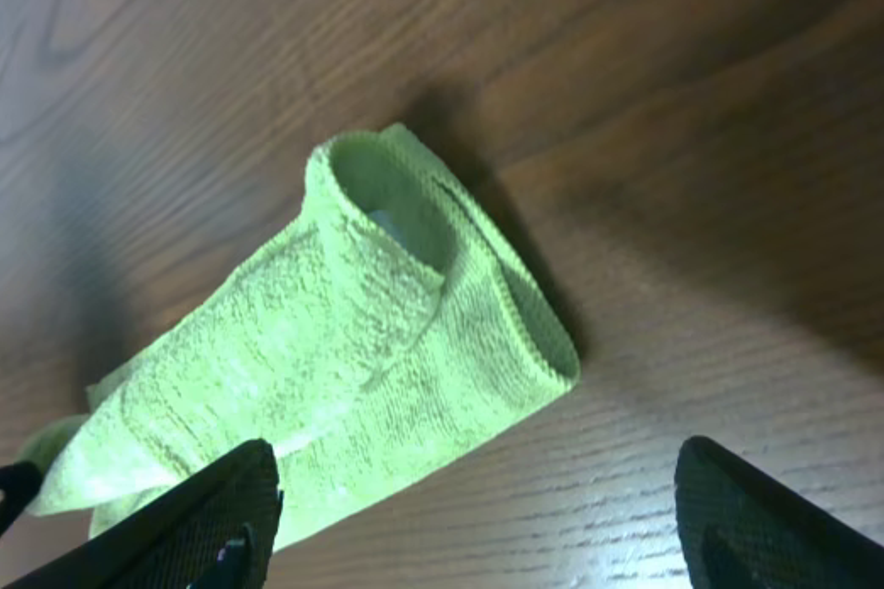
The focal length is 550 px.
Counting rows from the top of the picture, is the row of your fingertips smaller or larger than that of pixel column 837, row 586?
The row number is smaller for the fingertips.

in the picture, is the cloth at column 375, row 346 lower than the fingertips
No.

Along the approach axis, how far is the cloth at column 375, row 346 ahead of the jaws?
Looks like 7.1 centimetres.

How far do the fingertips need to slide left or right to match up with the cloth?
2.9 centimetres to the left to line up with the cloth.

